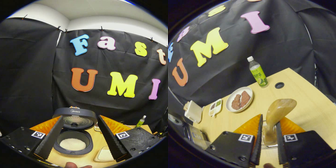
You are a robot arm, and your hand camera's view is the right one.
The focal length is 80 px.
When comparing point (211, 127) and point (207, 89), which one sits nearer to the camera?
point (211, 127)

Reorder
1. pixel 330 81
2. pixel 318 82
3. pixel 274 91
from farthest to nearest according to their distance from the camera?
1. pixel 318 82
2. pixel 330 81
3. pixel 274 91

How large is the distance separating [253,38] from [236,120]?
2.082 feet

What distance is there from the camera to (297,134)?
0.178 ft

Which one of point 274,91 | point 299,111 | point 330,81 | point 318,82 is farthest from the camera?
point 318,82

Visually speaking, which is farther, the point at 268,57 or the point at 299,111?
the point at 268,57

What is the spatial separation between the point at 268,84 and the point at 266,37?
426mm

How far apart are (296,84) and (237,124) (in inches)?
14.64

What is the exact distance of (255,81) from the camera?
0.683m

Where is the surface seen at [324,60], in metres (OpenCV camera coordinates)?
(0.661, -0.272, 0.424)

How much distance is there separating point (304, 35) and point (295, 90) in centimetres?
64.4

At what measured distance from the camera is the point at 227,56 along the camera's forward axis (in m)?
0.554

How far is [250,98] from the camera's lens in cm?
37.7

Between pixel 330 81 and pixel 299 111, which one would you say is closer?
pixel 299 111

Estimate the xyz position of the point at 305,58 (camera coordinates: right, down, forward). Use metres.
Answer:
(0.518, -0.297, 0.570)

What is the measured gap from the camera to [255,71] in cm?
38.1

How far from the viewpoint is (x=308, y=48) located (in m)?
0.505

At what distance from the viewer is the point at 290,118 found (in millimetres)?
213

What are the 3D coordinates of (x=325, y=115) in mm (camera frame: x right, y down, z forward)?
(234, 122, 133)

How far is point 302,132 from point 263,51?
0.616 m

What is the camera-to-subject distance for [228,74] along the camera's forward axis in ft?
2.068

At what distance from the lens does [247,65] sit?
60.5 centimetres

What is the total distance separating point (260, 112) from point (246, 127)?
0.748 ft
